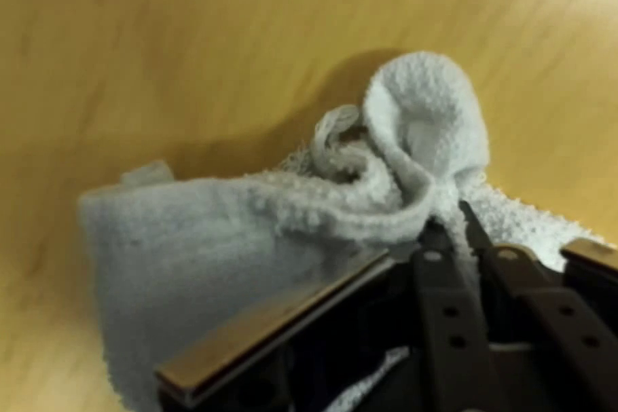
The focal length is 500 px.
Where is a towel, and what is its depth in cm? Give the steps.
Pixel: (203, 243)
Edge pixels: (99, 313), (489, 159)
Size in the image = √((489 - 99)² + (313 - 159)²) = 419 px
True size ≈ 12.9 cm
Distance = focal length × true size / size in the image = 500 × 12.9 / 419 = 15.4 cm
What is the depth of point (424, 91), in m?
0.147
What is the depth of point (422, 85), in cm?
14.6
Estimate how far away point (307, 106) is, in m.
0.162
